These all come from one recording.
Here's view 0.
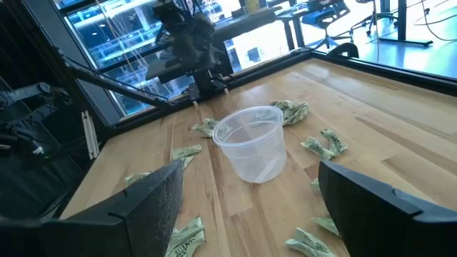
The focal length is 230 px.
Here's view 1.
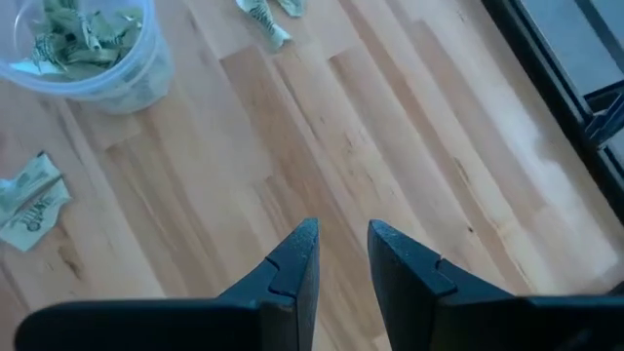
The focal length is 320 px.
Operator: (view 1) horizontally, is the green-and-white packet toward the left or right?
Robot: left
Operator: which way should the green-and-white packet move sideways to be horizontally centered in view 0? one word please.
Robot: left
